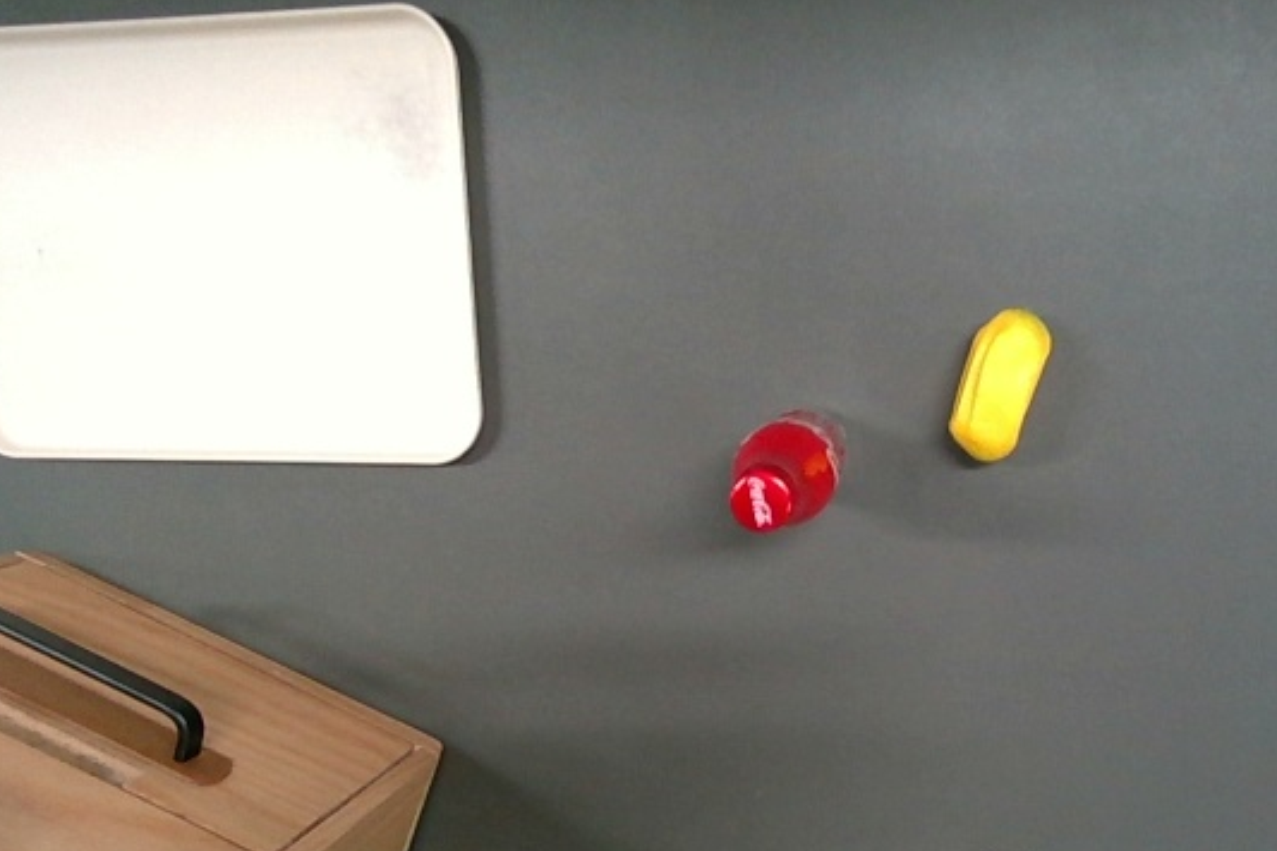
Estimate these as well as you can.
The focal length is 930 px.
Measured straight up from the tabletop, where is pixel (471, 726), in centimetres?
Its height is 0.0 centimeters.
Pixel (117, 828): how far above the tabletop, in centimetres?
Its height is 18.9 centimeters.
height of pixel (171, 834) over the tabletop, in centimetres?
It's 17.8 centimeters up.
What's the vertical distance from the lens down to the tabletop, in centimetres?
The camera is at 55.7 centimeters.
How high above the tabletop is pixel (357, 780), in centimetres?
It's 7.7 centimeters up.
